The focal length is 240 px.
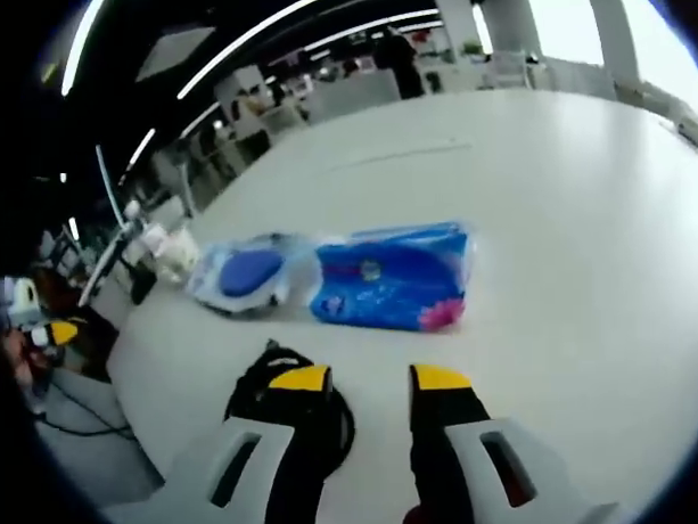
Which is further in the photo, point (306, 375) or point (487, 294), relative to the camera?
point (487, 294)

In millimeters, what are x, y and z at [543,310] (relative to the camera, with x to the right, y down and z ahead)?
(144, 37, 134)

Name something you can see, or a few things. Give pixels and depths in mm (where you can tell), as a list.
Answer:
- tissue packet (392, 277): 199 mm
- disc bag (248, 272): 280 mm
- cable (344, 430)

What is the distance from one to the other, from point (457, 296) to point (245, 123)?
3333 mm

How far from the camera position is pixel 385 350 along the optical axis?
0.17 metres

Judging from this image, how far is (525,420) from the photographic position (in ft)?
0.30

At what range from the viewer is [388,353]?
166mm

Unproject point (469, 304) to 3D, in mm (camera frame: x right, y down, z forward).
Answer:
(92, 33, 167)

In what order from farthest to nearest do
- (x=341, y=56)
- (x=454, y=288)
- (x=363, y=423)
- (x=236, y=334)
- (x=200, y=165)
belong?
(x=200, y=165)
(x=341, y=56)
(x=236, y=334)
(x=454, y=288)
(x=363, y=423)

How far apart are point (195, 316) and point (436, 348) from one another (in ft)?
1.03

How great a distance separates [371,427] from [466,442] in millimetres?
107

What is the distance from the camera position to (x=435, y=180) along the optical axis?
0.30 m

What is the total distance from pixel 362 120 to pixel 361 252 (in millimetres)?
676

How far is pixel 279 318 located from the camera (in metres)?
0.23

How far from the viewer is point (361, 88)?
86.9 cm

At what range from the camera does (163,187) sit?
3.20 metres

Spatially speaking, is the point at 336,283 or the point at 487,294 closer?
the point at 487,294

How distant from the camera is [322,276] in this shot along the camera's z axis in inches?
8.64
